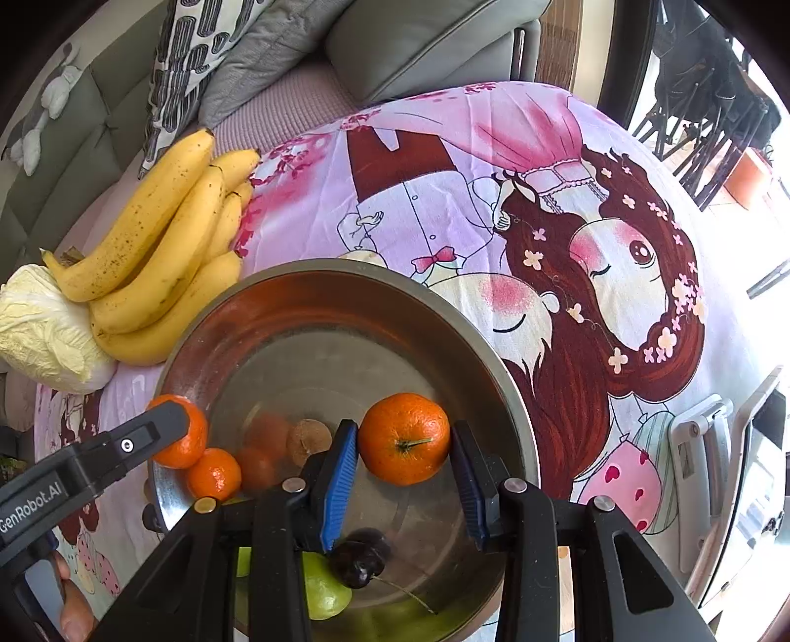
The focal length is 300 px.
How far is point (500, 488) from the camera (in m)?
0.077
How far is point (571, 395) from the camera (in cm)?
14.1
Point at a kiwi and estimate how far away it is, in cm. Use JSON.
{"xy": [308, 437], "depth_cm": 13.9}
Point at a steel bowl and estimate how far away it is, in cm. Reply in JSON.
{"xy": [316, 340], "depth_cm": 17.5}
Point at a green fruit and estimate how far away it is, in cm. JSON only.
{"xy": [327, 596], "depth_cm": 11.0}
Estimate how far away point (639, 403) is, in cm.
12.9
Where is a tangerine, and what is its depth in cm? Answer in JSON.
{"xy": [404, 431], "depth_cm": 10.7}
